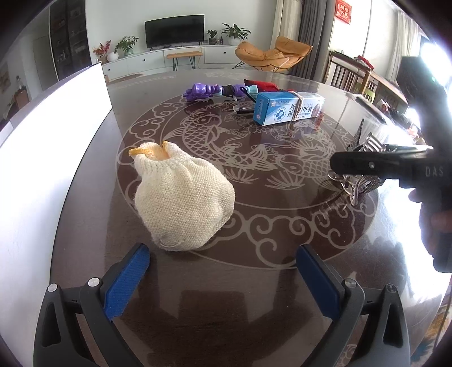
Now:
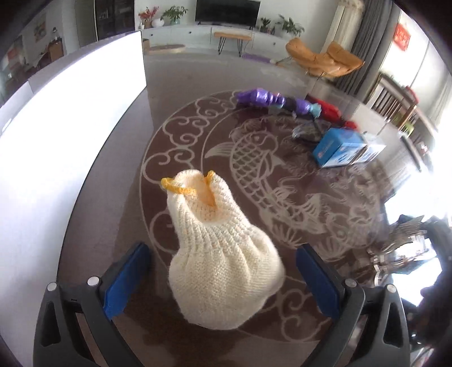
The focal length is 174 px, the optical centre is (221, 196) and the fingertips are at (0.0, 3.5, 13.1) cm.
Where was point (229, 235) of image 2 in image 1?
[175, 160]
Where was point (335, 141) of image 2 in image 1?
[265, 99]
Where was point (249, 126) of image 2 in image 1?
[196, 114]
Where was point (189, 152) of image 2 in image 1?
[150, 140]
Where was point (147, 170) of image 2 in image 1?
[120, 158]
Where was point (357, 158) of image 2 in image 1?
[297, 113]
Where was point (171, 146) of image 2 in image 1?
[137, 140]
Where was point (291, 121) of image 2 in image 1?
[234, 103]
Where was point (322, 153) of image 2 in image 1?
[259, 114]
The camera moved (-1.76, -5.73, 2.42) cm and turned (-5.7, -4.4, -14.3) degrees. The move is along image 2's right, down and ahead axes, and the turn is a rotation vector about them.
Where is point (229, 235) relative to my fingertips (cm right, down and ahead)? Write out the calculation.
Same point in image 1: (175, 160)
Lens distortion: small
With the camera's turn undone = (175, 160) rotated by (5.7, 4.4, 14.3) degrees = (200, 134)
Disparity in y = 134 - 235 = -101 px
Pixels from centre = 134 - 196 = -62 px
Depth = (focal length * move down - pixels from centre * move ahead) / disparity = (174 * (-5.73) - (-62) * 2.42) / (-101) = (-997.02 - (-150.04)) / (-101) = -846.98 / (-101) = 8.4 cm
Right of the camera = (x - centre x) * depth / focal length = (229 - 221) * 8.4 / 174 = 0.4 cm
Down from the camera = (y - centre y) * depth / focal length = (235 - 196) * 8.4 / 174 = 1.9 cm
From the fingertips = (right, down, depth) - fingertips = (0.4, 1.9, 8.4) - (0.0, 3.5, 13.1) = (0.4, -1.6, -4.7) cm
Between the fingers? no
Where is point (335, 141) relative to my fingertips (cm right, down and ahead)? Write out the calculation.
Same point in image 1: (265, 99)
Lens distortion: too large to triangulate
Estimated depth ≈ 13.7 cm
Right of the camera ≈ 11.1 cm
Down from the camera ≈ -5.3 cm
From the fingertips = (right, down, depth) - fingertips = (11.1, -5.3, 13.7) - (0.0, 3.5, 13.1) = (11.1, -8.8, 0.6) cm
Between the fingers? no
